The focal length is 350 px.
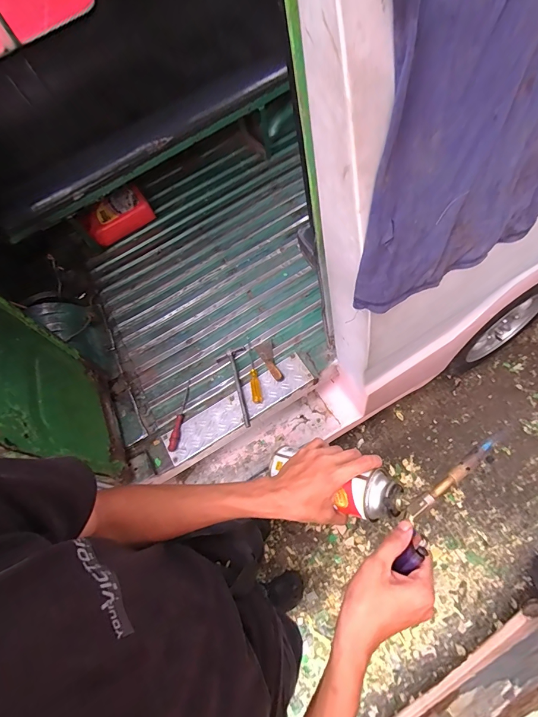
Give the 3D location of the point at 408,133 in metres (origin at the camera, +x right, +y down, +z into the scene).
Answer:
(0.154, -0.248, 0.388)

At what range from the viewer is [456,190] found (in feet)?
1.571

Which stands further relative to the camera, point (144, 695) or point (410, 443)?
point (410, 443)

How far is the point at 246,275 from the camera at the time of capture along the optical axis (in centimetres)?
123.4

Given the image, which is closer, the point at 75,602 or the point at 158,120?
the point at 75,602

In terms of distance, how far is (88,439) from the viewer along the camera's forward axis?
859 millimetres

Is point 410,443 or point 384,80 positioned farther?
point 410,443

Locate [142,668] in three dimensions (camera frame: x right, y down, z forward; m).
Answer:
(-0.090, 0.221, 0.251)

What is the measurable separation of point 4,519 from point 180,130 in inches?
53.20

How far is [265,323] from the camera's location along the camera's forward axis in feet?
3.714

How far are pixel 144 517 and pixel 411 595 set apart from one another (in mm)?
304

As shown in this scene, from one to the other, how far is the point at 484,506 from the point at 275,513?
3.834 feet

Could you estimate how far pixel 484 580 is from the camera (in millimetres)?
1165

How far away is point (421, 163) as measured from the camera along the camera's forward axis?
0.426 meters

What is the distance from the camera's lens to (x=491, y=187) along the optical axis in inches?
20.16

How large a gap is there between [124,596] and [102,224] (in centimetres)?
137.4

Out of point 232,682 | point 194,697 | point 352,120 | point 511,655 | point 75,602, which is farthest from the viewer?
point 511,655

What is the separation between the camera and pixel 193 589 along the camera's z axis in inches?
14.63

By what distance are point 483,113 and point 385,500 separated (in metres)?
0.471

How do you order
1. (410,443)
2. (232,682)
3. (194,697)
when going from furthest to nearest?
(410,443) → (232,682) → (194,697)

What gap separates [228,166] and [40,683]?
1.652 metres

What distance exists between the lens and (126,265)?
1.368 metres

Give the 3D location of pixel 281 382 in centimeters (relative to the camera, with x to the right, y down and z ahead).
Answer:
(3.5, 7.0, 102.2)
